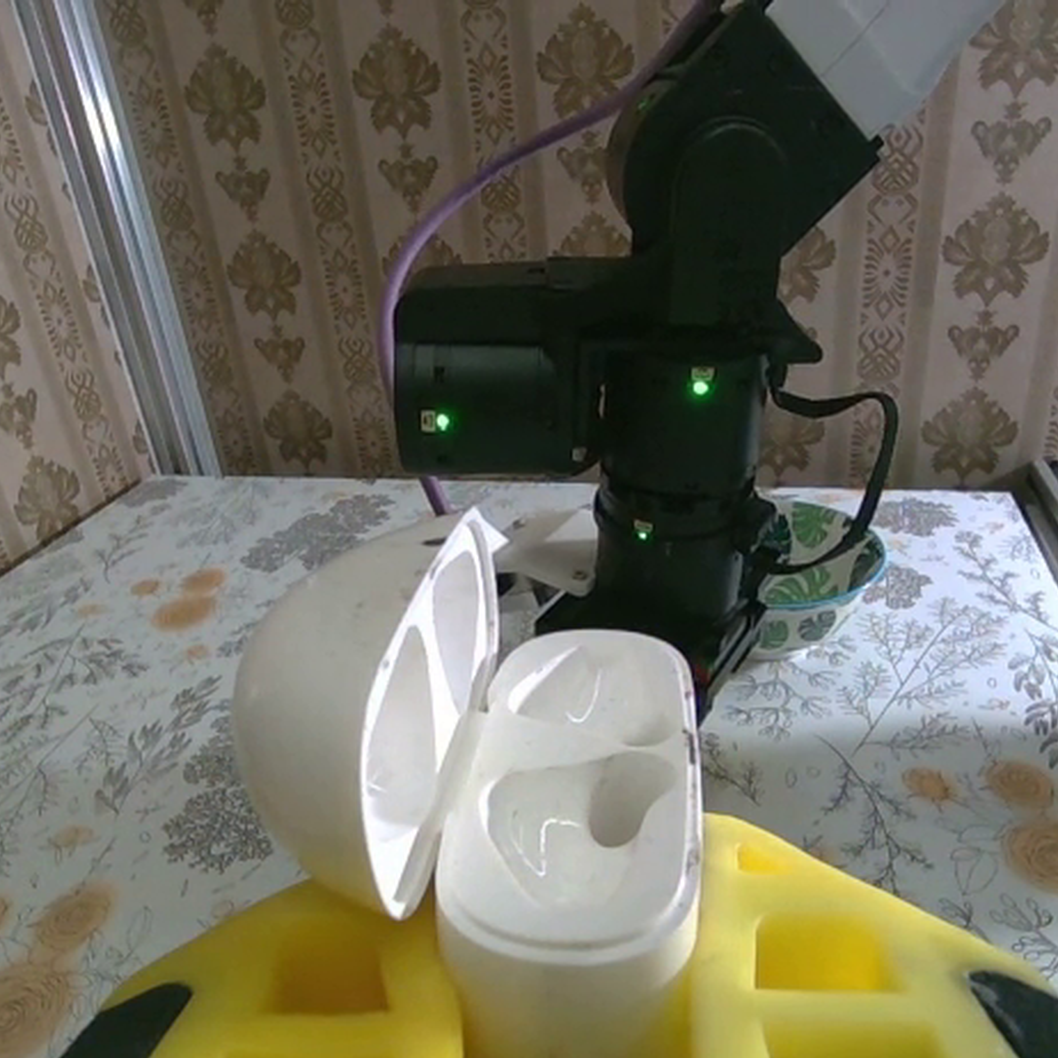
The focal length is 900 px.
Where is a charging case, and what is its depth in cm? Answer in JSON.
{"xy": [532, 779], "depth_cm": 7.7}
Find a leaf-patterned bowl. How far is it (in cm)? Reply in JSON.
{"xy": [811, 605], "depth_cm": 42.9}
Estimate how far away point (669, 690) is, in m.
0.09
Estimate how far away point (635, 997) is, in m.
0.06
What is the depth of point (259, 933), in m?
0.07
